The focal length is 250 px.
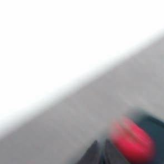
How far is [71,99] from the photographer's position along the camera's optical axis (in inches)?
32.94

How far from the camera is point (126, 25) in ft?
3.222

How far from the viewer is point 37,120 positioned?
2.536 ft

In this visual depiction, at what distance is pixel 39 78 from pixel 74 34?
18.4 centimetres

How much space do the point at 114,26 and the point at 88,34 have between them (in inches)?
4.97

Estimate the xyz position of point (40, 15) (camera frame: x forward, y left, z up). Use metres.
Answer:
(0.751, 0.120, 0.191)

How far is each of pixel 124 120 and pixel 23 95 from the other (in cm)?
32.0

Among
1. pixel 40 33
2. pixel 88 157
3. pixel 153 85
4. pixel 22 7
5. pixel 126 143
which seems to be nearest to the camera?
pixel 88 157

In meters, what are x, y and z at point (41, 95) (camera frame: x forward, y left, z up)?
(0.840, 0.132, -0.044)

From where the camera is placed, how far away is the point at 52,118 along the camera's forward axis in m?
0.768

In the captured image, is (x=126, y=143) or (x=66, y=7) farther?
(x=66, y=7)

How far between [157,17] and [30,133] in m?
0.722

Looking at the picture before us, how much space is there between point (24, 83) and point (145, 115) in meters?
0.373

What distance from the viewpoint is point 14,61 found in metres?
0.746

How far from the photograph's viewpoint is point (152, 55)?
1011mm

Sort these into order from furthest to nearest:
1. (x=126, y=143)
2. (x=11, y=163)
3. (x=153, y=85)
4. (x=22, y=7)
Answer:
(x=153, y=85) > (x=22, y=7) > (x=11, y=163) > (x=126, y=143)

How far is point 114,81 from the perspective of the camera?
34.97 inches

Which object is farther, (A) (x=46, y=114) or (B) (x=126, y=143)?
(A) (x=46, y=114)

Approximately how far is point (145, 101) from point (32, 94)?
13.93 inches

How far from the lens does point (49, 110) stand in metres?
0.805

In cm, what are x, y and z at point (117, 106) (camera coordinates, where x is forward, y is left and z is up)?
(76.1, -10.7, -7.5)

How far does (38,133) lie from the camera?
72.0cm

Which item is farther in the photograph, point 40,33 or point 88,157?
point 40,33
